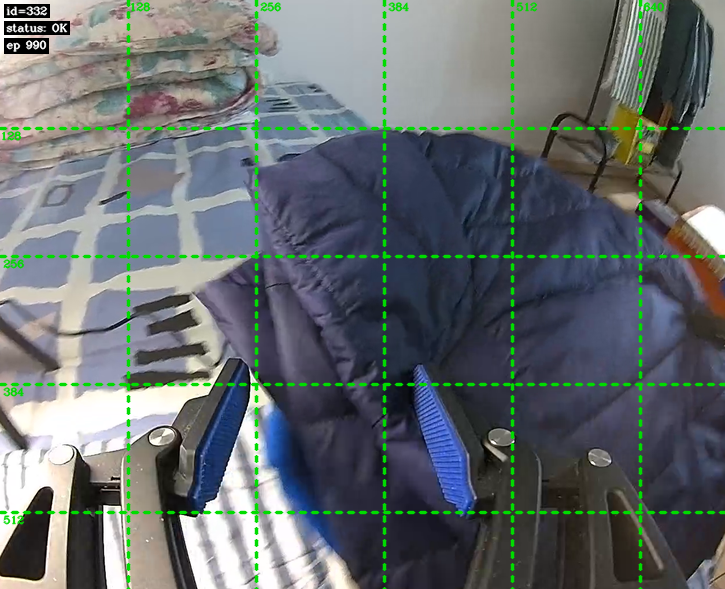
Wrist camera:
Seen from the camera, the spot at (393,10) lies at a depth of 924 mm.
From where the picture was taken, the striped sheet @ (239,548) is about 177 mm away.
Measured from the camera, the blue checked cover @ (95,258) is 335 mm away.
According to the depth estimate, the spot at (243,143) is 593 mm from the camera.
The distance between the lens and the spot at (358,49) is 1001 mm.
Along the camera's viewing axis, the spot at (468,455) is 75 mm out.
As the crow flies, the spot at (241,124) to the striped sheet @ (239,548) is 732 mm.
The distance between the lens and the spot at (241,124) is 661 mm.
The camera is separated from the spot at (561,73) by 1228 mm.
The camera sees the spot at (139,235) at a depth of 377 mm.
